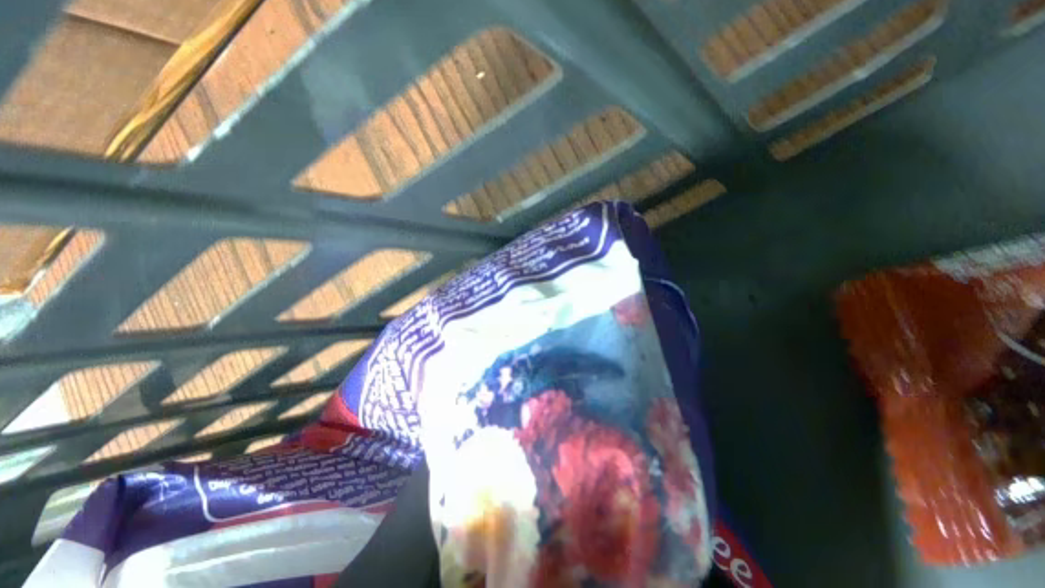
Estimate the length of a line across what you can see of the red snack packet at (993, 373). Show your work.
True size ≈ 4.7 cm
Endpoints: (964, 253), (1035, 545)
Size in pixels = √((1035 - 964)² + (545 - 253)²) = 301 px
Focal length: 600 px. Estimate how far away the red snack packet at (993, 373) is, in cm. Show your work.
Depth = focal length × true size / size in pixels = 600 × 4.7 / 301 = 9.4 cm
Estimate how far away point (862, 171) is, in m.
0.11
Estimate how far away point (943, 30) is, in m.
0.08
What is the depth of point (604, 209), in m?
0.08
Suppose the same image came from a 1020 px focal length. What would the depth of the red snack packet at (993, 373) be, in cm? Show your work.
Depth = focal length × true size / size in pixels = 1020 × 4.7 / 301 = 15.9 cm
